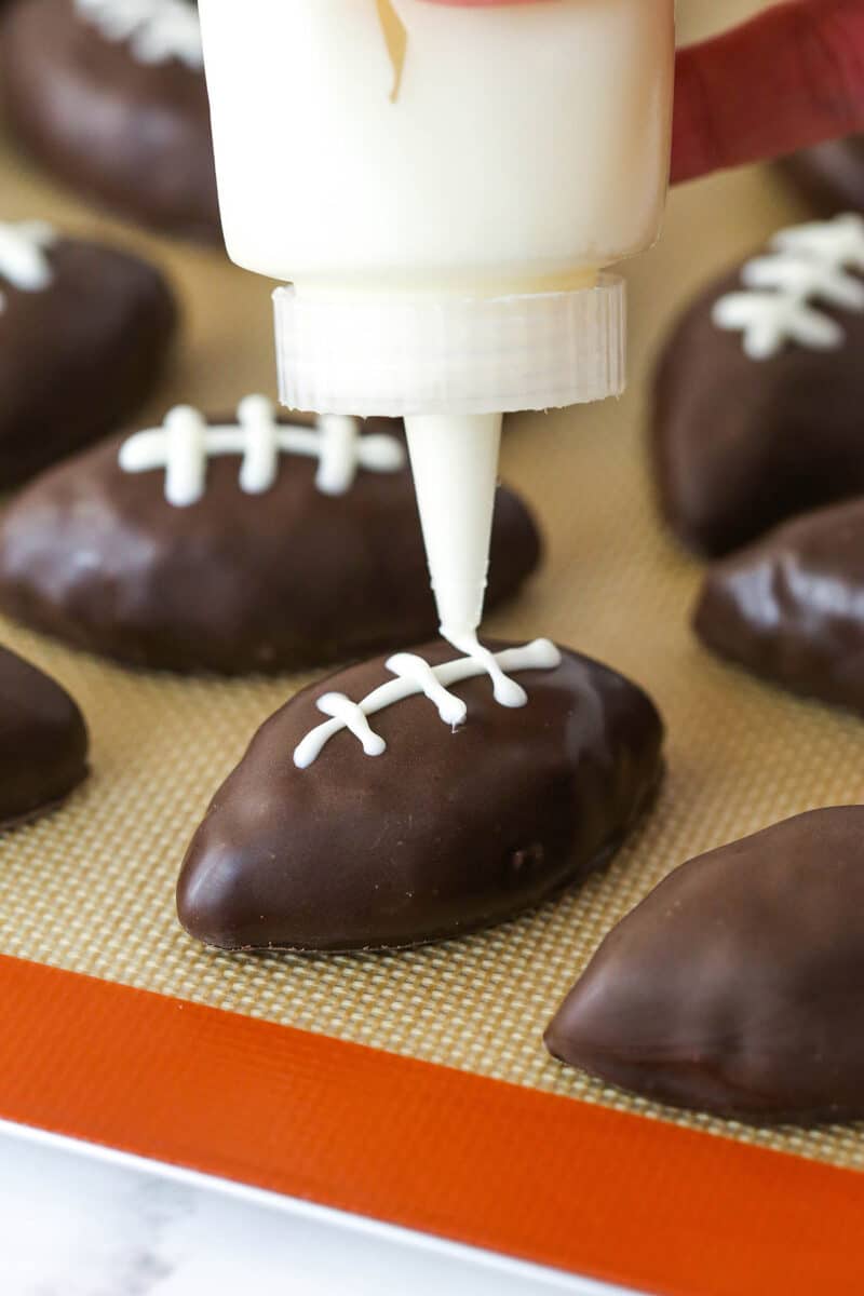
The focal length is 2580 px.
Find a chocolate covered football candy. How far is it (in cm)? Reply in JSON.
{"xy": [422, 799], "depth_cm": 29.2}
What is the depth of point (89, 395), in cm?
41.4
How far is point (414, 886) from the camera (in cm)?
29.0
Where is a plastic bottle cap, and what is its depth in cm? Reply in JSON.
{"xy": [449, 350], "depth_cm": 25.7}
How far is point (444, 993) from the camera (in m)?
0.29
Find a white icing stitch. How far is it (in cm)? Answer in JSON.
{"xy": [257, 449], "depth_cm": 35.9}
